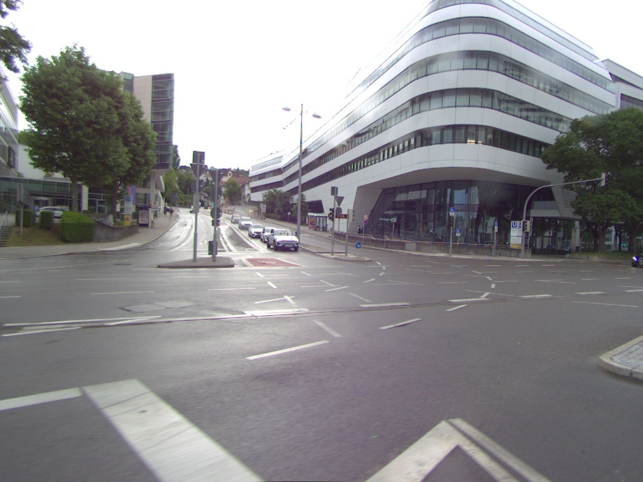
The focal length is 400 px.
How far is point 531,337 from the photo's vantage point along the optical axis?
23.1ft

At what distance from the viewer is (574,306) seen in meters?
10.7

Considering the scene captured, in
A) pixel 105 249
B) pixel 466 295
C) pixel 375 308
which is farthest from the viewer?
pixel 105 249

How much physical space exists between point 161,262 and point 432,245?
2630 cm

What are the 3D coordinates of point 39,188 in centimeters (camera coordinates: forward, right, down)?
(6275, -4621, -820)

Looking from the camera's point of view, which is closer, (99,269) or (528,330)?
(528,330)

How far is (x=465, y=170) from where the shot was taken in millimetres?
48108

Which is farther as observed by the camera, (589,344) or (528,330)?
(528,330)

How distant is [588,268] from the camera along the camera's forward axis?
947 inches

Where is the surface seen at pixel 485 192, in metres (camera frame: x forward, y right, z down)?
(62.34, 25.13, -7.15)

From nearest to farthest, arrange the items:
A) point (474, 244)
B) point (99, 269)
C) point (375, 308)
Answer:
point (375, 308) → point (99, 269) → point (474, 244)

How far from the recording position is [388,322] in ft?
26.2

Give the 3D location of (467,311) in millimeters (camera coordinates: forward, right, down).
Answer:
(9439, 3424, 1597)

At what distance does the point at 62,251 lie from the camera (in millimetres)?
23113

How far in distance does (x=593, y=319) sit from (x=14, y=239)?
31.4 m

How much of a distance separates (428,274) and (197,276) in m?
9.82

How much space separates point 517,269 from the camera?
72.6ft

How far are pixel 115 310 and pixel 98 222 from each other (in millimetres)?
27498

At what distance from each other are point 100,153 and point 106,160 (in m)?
1.39

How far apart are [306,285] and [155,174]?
73824 mm

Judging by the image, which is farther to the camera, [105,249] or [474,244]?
[474,244]

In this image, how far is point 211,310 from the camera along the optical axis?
28.6 feet

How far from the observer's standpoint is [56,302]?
886cm
